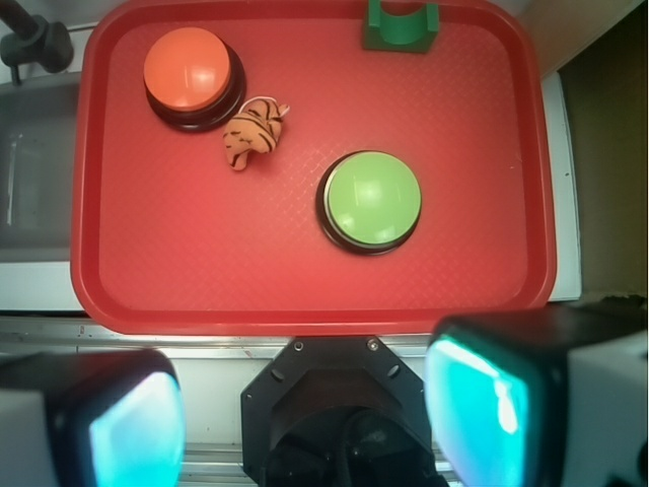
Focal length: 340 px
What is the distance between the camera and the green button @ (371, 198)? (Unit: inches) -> 9.8
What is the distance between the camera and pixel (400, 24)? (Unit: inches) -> 10.8
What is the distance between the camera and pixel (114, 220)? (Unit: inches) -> 11.0
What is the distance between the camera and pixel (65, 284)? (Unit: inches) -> 10.9
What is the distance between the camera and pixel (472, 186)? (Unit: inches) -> 11.2
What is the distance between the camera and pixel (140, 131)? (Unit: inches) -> 11.2
